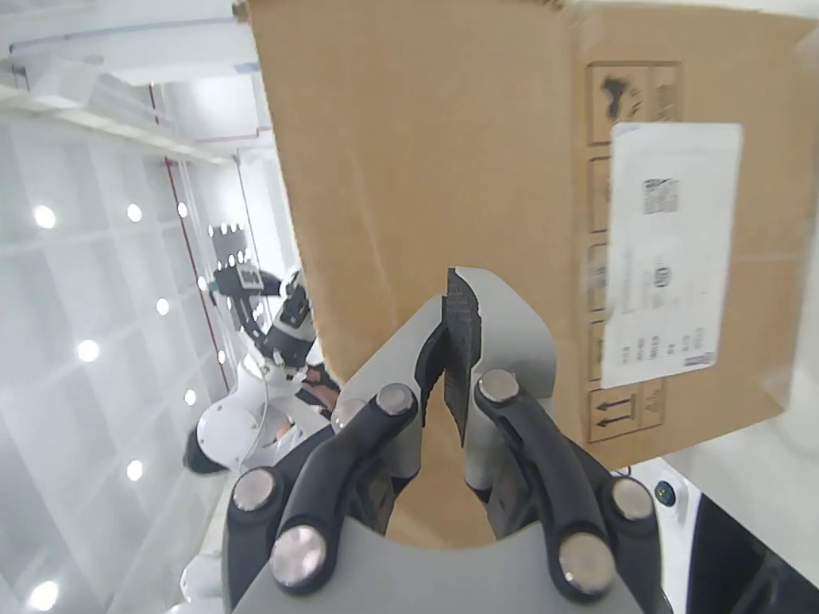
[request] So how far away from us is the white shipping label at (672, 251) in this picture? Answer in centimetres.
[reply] Around 18.7 cm
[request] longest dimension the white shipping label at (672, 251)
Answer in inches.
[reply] Around 5.1 in
